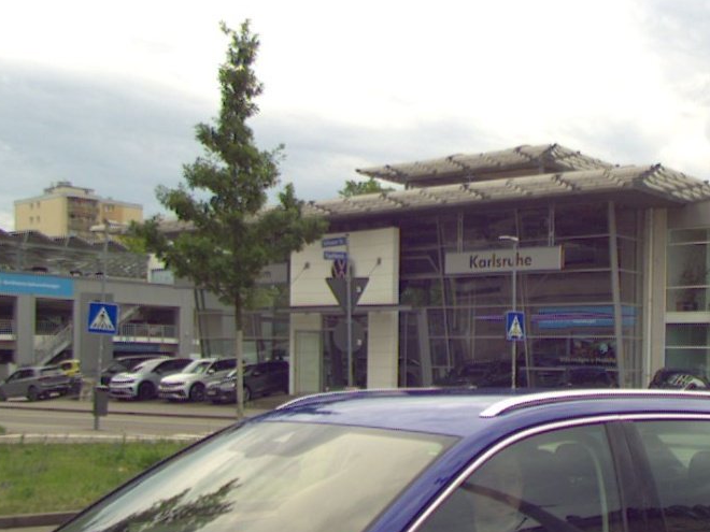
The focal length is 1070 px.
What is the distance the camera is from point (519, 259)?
36215 millimetres

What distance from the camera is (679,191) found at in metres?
34.7

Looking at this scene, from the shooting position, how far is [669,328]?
3633 centimetres

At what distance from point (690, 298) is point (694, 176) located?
17.8 feet

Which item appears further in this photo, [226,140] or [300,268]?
[300,268]

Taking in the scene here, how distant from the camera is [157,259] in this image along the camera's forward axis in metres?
16.7

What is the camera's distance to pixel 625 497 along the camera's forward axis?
13.5ft

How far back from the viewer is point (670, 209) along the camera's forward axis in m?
36.3

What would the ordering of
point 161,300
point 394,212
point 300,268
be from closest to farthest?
point 394,212 → point 300,268 → point 161,300

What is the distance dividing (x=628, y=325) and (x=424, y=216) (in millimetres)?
10151

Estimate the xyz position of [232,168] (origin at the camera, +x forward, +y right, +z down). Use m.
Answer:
(17.20, -1.89, -1.46)

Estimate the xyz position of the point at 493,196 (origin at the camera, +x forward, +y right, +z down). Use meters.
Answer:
(36.13, 4.72, -2.23)

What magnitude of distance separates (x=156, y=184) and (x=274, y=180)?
2.18 metres

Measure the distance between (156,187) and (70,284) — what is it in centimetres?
5852

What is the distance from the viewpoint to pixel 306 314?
138 feet

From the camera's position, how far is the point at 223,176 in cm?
1617

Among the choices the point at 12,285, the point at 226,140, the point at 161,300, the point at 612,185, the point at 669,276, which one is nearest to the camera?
the point at 226,140

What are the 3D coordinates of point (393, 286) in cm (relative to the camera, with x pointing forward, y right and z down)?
(3926, 149, 73)

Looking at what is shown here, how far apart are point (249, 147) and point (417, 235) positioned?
84.1 feet

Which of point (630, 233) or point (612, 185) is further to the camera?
point (630, 233)

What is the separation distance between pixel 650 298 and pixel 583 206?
4.94m

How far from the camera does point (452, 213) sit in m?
39.5

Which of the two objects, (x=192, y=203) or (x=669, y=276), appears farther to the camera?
(x=669, y=276)
